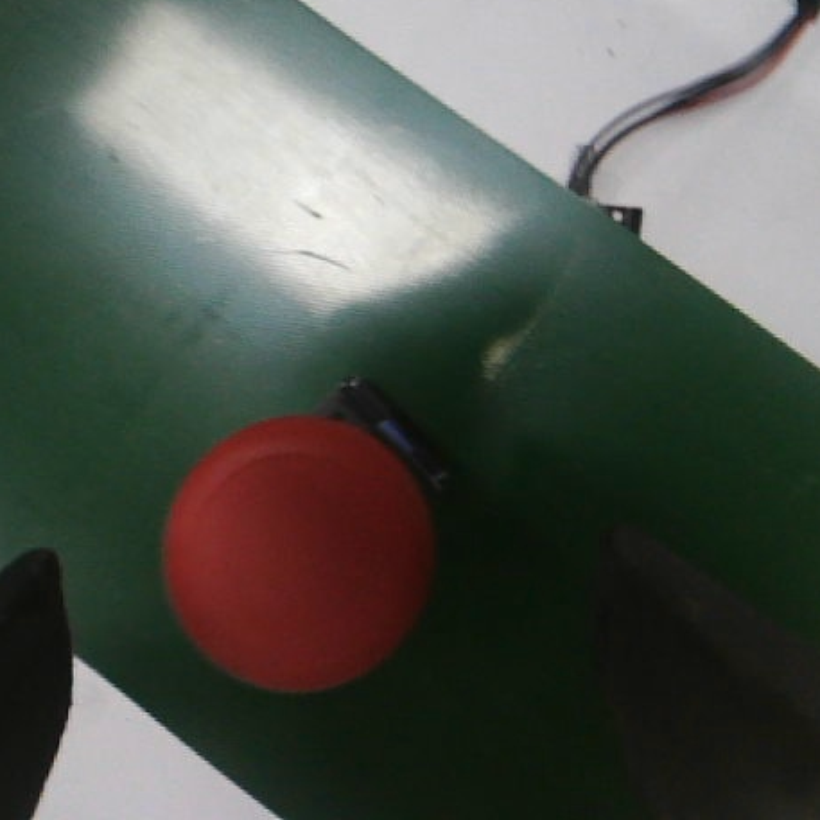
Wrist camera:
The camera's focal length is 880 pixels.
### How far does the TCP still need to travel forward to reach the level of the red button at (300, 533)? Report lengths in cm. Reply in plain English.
Projected onto the approach axis, the distance from the fingertips to the red button at (300, 533) comes to 0.6cm.

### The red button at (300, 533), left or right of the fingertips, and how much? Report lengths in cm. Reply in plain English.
Relative to the jaws, the side-to-side position of the red button at (300, 533) is 0.5cm to the left.

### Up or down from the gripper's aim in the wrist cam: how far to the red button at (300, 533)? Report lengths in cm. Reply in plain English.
Measured in the wrist cam image, the red button at (300, 533)'s vertical distance from the end effector's aim line is 0.8cm up.

